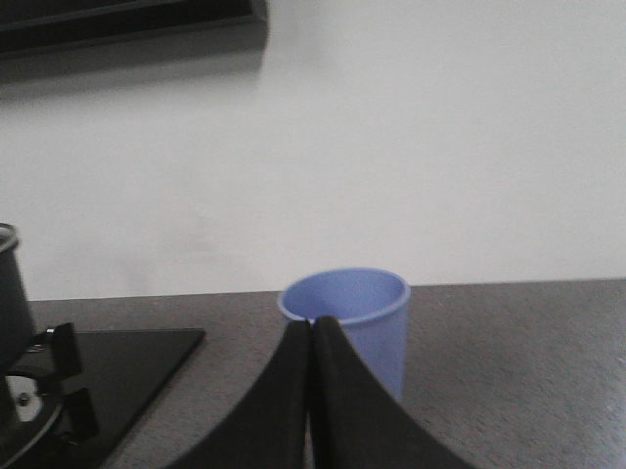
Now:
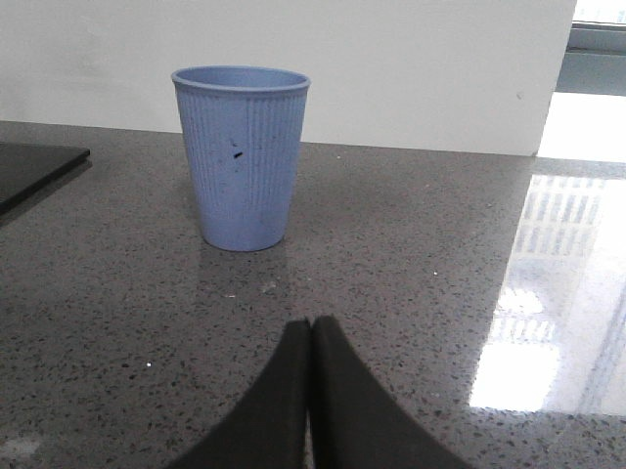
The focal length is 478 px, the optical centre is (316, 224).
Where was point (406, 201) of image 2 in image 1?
[524, 364]
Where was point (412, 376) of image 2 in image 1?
out of view
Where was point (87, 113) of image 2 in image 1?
[201, 283]
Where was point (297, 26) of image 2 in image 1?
[382, 183]
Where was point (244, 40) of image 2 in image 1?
[333, 202]
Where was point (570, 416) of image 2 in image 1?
out of view
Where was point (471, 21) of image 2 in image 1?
[561, 154]
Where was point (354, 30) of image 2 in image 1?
[438, 178]
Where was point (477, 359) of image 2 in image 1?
out of view
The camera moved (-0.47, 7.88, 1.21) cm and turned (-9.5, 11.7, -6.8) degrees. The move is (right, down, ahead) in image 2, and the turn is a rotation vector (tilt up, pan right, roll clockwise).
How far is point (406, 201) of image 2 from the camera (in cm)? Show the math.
Match in image 1: (524, 364)
Lens distortion: small
Without the rotation = (524, 364) rotated by (9.5, -11.7, 6.8) degrees = (399, 291)
Parallax in y = 291 - 201 = 90 px
Pixels from centre = 291 - 224 = 67 px
Depth = (focal length * move down - pixels from centre * move ahead) / parallax = (478 * 7.88 - 67 * 1.21) / 90 = (3766.64 - 81.07) / 90 = 3685.57 / 90 = 41.0 cm
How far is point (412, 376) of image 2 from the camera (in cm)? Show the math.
Match in image 1: out of view, so can't triangulate
Estimated depth: about 22.1 cm
